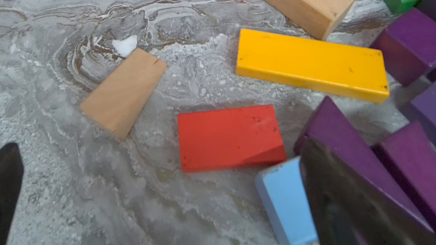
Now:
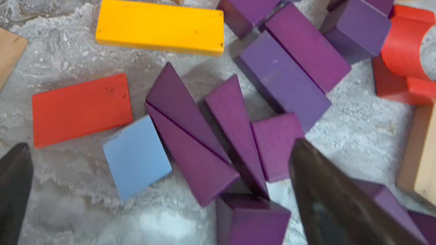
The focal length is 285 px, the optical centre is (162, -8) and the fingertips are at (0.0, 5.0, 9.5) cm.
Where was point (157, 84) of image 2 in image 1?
[318, 118]
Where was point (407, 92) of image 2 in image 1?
out of view
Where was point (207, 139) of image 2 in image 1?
[395, 195]
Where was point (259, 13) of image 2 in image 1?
out of view
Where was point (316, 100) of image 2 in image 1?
out of view
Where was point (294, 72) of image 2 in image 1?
out of view
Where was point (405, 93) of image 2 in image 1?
out of view
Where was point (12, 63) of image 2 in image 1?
[153, 82]
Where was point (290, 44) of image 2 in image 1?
out of view
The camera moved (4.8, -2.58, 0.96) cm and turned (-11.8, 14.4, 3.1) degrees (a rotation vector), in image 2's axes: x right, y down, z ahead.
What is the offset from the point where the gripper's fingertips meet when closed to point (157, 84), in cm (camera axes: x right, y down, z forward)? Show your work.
Match in image 1: (318, 118)
Lens distortion: small
Corrected for the turn = (318, 118) rotated by (11.8, -14.4, -3.1) degrees = (232, 39)
Shift in x = 232 − 157 = 75 px
Pixels from centre = 232 − 162 = 70 px
Depth = (focal length × move right − pixels from centre × move ahead) ÷ shift = (285 × 4.8 − 70 × 0.96) ÷ 75 = (1368 − 67.2) ÷ 75 = 1300.8 ÷ 75 = 17.3 cm
Right of the camera ≈ -0.3 cm
Down from the camera ≈ 5.3 cm
Offset = (right, down, depth) − fingertips = (-0.3, 5.3, 17.3) − (0.0, 5.0, 9.5) = (-0.3, 0.3, 7.8) cm
Would closing now pinch that exact spot? no
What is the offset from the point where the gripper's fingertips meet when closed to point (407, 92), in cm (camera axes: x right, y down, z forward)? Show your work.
Match in image 1: out of view, so can't triangulate
Depth ≈ 18.3 cm
Right of the camera ≈ 15.8 cm
Down from the camera ≈ 6.1 cm
Offset = (right, down, depth) − fingertips = (15.8, 6.1, 18.3) − (0.0, 5.0, 9.5) = (15.8, 1.1, 8.8) cm
Would closing now pinch that exact spot? no
